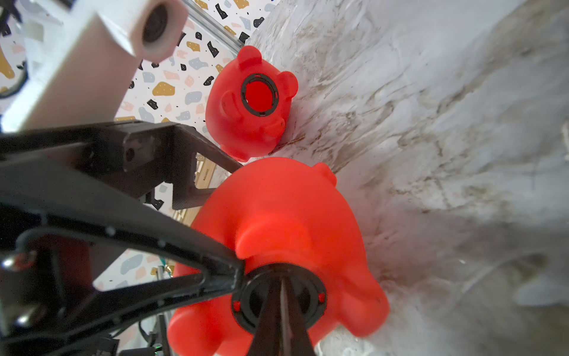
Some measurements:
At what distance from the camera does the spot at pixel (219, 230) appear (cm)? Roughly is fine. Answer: That's 9 cm.
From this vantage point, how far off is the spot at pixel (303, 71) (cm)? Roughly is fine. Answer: Looks like 29 cm.
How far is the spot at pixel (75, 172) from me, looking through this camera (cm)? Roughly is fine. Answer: I'd estimate 7 cm.
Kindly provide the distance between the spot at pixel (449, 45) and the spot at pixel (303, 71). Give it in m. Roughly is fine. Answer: Close to 0.18 m.
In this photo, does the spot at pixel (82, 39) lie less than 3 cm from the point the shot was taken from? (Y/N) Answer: N
